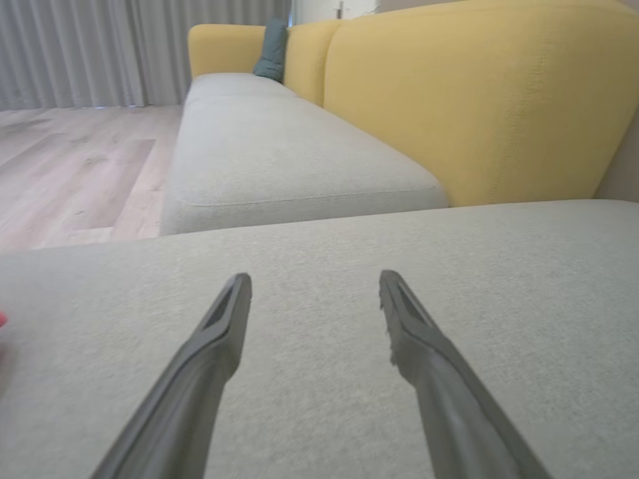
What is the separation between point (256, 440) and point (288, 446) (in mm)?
18

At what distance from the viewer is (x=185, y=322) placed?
0.241 metres

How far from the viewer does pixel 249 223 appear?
547 millimetres

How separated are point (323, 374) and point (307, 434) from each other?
1.55 inches

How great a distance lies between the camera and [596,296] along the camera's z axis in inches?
11.26

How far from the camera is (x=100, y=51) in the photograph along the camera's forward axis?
2913 mm

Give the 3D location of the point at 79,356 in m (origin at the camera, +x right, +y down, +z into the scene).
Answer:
(-0.164, 0.080, 0.211)

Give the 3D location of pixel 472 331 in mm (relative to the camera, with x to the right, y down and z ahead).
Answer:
(115, 70, 243)

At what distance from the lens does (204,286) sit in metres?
0.282

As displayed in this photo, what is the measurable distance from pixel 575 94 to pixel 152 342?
2.394 ft

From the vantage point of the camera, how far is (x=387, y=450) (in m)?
0.169

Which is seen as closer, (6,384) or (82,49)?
(6,384)

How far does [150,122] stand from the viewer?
2564mm

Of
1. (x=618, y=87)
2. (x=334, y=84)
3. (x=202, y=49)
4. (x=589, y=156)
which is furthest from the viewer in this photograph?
(x=202, y=49)

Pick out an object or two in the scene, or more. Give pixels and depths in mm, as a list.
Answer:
- yellow backrest (486, 99): 618 mm
- long grey seat (273, 154): 671 mm

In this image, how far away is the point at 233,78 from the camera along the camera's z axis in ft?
6.839

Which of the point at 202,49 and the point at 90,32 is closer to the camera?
the point at 202,49

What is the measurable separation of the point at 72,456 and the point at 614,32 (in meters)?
0.860
